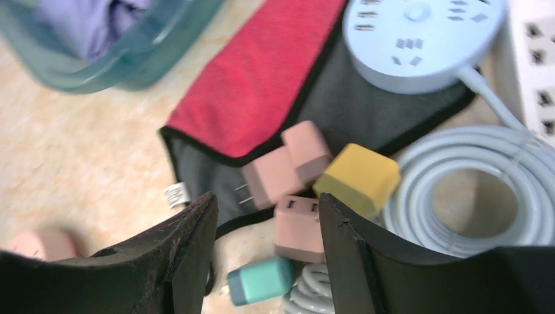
[request] In this wrist camera shot, should the socket strip be moved to the right or to the left to line up with the gripper?
[reply] left
[request] Which horizontal direction in the frame leads the plug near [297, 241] to the socket strip?
[reply] right
[request] Measured from the plug, is the socket strip up or down in the camera frame?
[reply] up
[request] do the fingertips undershoot the socket strip when the gripper goes 5 centimeters forward? (yes/no)
[reply] yes
